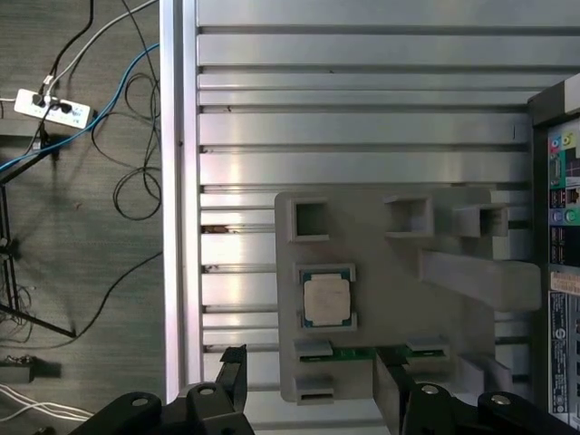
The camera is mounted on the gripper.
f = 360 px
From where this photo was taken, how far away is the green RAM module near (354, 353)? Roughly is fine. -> 34 cm
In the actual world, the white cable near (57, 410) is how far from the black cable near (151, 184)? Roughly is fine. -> 82 cm
